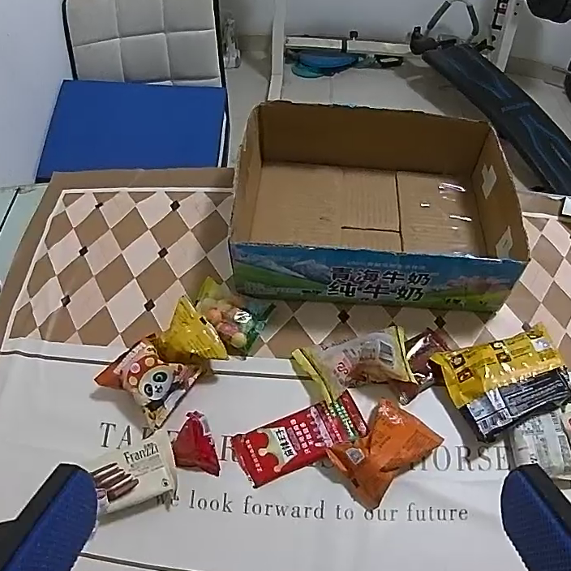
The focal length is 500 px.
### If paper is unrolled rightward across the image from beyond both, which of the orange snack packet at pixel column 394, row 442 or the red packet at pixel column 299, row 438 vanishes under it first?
the red packet

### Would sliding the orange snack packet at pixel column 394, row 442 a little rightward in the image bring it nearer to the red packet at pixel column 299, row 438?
no

